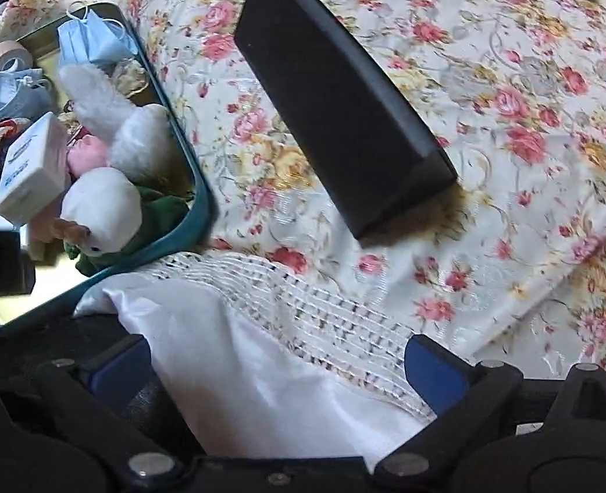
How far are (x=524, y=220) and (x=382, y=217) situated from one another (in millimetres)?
81

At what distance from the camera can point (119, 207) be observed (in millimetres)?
228

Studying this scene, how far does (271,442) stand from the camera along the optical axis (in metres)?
0.189

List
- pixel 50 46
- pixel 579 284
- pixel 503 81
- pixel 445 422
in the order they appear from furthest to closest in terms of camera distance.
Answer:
pixel 50 46 → pixel 503 81 → pixel 579 284 → pixel 445 422

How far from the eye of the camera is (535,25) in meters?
0.272

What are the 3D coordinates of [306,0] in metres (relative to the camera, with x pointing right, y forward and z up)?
(0.003, 0.200, 0.128)

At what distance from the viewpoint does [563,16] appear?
0.926 ft

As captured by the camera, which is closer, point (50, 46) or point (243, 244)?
point (243, 244)

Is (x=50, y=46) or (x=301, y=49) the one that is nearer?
(x=301, y=49)

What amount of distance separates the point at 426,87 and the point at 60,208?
25.0 cm

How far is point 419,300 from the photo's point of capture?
0.212 m

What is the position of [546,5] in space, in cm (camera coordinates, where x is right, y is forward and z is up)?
(21.2, 28.7, 20.3)

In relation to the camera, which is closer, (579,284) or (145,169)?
(579,284)

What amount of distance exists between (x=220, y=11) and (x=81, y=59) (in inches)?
4.98

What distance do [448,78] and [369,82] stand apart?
0.099 meters

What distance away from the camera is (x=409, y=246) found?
219mm

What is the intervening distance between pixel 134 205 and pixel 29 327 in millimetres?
113

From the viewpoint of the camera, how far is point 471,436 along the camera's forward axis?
65 millimetres

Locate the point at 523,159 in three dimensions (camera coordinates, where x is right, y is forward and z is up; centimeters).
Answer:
(12.9, 22.6, 4.9)

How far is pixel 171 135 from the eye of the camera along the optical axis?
0.276 metres

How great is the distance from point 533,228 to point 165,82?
276 millimetres

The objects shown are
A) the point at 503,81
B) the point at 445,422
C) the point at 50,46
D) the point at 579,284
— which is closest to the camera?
the point at 445,422

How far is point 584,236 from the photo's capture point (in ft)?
0.671
